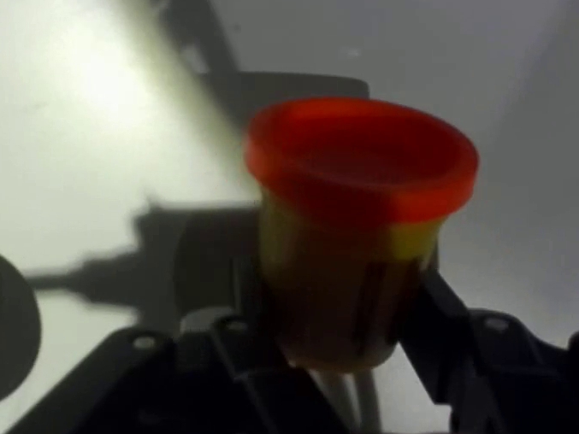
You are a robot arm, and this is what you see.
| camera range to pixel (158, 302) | 0.184 meters |
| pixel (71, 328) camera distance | 0.182 meters |
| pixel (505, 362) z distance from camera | 0.115 meters |
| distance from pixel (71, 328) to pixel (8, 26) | 0.090 meters |
